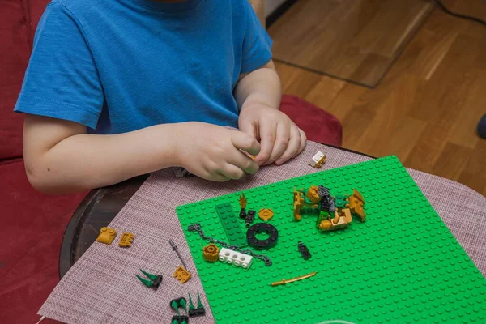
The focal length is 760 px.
Give the depth of the white lego brick seen at <235, 257> relative to the camera. (in m) Format: JSON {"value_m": 0.735}
In three-dimensional space, how far apart are the point at <285, 164> and the yellow lego piece seen at <357, 204>? (in m) Format: JSON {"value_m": 0.118}
I'd like the distance from the camera to the yellow lego rod. (in m) Format: JSON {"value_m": 0.719}
Need depth of the yellow lego piece seen at <357, 204> from the camera. (in m) Format: JSON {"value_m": 0.777}
